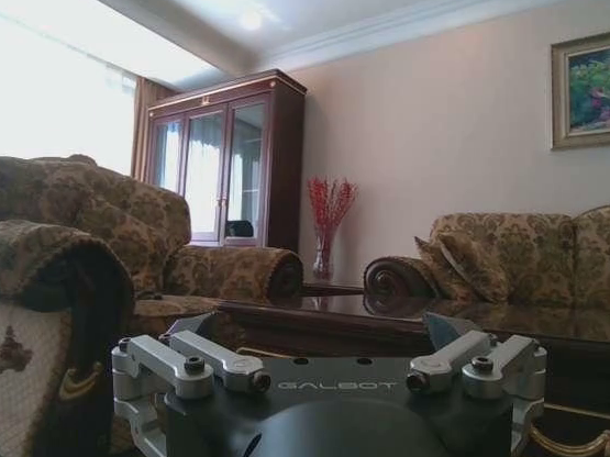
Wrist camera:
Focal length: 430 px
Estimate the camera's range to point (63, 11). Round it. around 299 centimeters
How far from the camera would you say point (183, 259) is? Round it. around 203 centimeters
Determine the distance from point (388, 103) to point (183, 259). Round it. around 196 centimeters
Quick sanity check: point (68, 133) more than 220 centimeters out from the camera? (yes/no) yes
